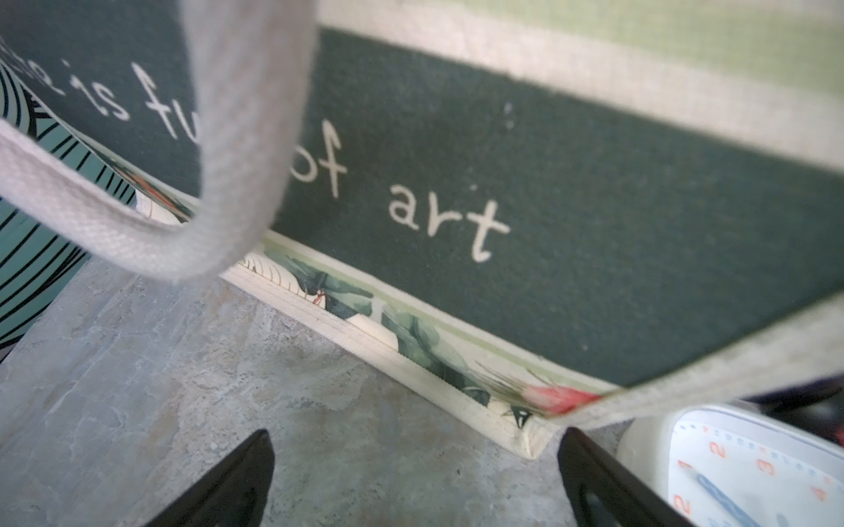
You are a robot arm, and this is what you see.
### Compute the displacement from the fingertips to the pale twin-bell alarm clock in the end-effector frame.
Right: 5.1 inches, down: 1.3 inches, forward: 0.4 inches.

